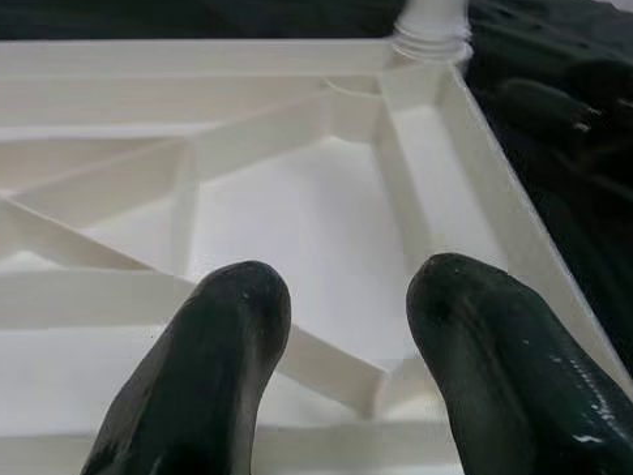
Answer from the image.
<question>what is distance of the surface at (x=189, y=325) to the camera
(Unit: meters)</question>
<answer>0.069 meters.</answer>
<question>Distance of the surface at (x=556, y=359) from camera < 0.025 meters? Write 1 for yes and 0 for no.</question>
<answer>0</answer>
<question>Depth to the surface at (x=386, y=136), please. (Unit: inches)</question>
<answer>The camera is 9.6 inches from the surface at (x=386, y=136).</answer>
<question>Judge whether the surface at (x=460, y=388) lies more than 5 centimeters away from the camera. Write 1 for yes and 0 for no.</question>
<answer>1</answer>
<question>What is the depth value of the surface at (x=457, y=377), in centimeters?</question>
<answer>7.8 centimeters.</answer>
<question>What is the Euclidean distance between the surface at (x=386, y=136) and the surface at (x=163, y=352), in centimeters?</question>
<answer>My estimate is 19.6 centimeters.</answer>
